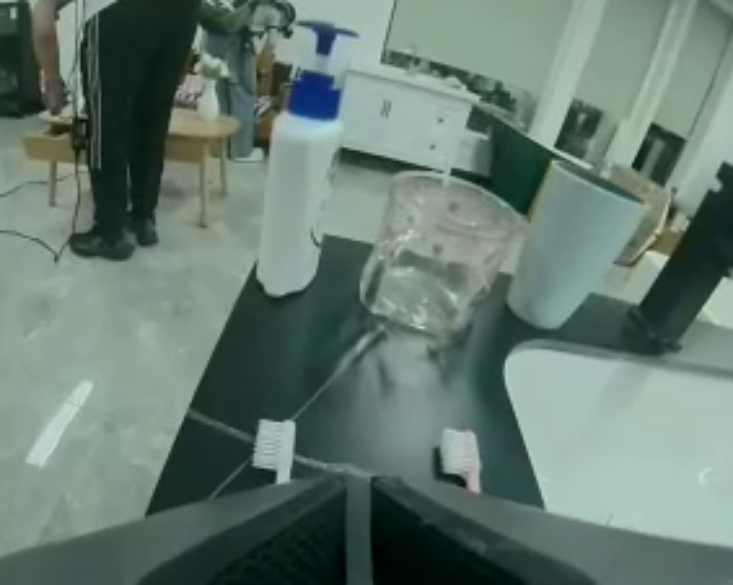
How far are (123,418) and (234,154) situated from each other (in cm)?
211.6

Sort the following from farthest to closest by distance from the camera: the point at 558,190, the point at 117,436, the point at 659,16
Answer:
the point at 659,16, the point at 117,436, the point at 558,190

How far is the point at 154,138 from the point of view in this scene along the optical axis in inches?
51.80

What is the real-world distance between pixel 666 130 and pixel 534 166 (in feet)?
6.758

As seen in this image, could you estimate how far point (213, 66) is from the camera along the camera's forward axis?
159.6 centimetres

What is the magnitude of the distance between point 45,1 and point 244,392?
138.4 centimetres

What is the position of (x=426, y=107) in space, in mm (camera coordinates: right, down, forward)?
(456, -1409, 2793)

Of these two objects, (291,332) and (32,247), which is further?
(32,247)

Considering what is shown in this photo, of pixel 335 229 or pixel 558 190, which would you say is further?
pixel 335 229

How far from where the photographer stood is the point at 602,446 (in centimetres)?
23.8

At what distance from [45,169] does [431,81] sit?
2.787 metres

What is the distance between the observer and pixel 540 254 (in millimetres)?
281

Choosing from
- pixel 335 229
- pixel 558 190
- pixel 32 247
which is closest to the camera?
pixel 558 190

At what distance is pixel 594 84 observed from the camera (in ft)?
10.431

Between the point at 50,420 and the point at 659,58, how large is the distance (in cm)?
496.4

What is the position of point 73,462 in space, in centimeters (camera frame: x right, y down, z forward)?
(-71.9, 42.1, 78.2)

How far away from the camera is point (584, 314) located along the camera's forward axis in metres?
0.348

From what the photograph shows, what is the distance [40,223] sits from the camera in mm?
1499

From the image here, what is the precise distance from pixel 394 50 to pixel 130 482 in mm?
3504

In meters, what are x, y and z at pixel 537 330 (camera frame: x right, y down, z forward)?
(0.140, 0.031, 0.306)

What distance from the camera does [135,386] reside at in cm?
100.9

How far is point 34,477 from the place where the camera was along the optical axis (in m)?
0.714

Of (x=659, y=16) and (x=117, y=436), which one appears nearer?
(x=117, y=436)
